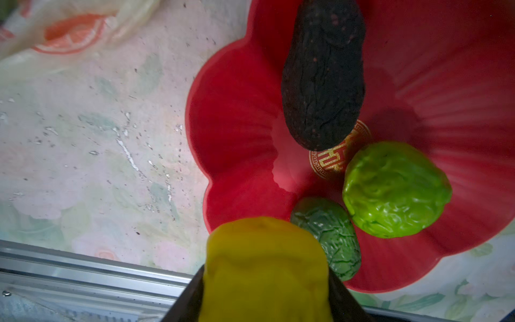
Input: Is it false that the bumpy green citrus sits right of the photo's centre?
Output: no
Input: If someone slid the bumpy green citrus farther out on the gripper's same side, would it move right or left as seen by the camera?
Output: right
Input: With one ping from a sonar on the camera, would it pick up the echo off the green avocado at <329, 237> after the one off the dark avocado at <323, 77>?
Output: yes
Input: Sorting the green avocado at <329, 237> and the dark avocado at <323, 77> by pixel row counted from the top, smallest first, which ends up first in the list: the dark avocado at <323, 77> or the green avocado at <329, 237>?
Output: the dark avocado
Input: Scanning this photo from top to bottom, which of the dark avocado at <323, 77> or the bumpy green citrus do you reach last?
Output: the bumpy green citrus
